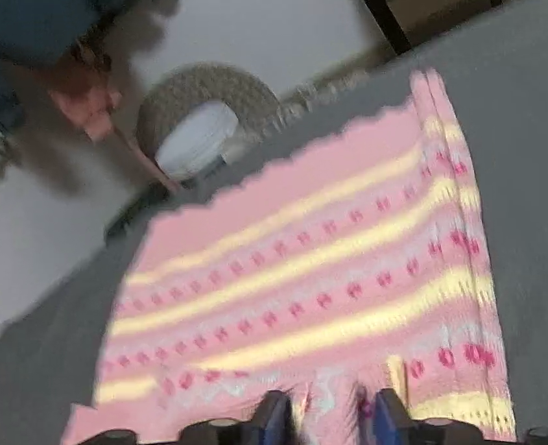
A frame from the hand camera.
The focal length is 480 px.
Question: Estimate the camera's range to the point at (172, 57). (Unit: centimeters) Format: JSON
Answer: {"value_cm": 149.4}

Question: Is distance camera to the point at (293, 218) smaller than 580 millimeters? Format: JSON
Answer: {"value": true}

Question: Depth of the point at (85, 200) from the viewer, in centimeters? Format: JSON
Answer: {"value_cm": 146.3}

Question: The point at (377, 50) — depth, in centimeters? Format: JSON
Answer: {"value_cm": 146.9}

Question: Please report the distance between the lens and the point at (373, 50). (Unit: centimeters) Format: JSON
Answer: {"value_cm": 147.8}

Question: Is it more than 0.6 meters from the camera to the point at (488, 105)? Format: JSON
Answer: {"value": false}

